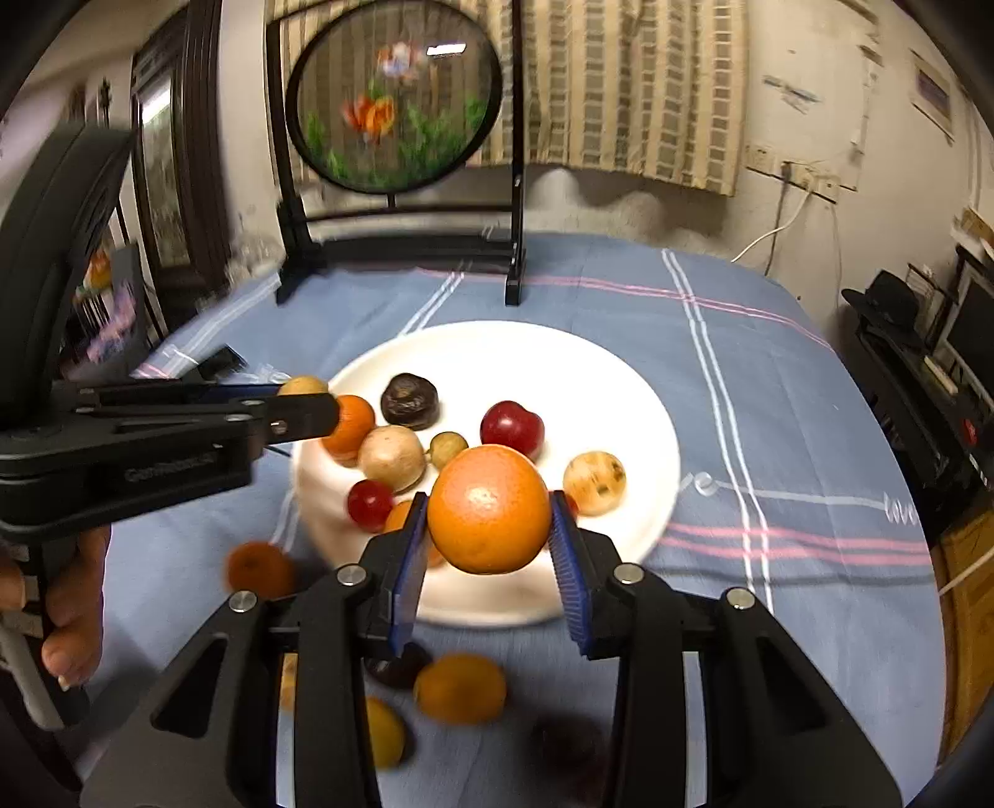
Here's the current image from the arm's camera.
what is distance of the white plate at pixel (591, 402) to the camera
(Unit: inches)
The depth is 11.4 inches.
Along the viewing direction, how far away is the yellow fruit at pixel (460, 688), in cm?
Looks like 12.8 centimetres.
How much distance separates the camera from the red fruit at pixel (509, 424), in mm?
The camera is 233 millimetres from the red fruit at pixel (509, 424).
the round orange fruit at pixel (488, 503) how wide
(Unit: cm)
Approximately 3.5 centimetres.
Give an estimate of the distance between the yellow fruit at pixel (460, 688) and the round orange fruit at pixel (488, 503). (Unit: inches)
About 3.9 inches, straight-line.
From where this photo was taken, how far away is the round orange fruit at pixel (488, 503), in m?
That's 0.098 metres.
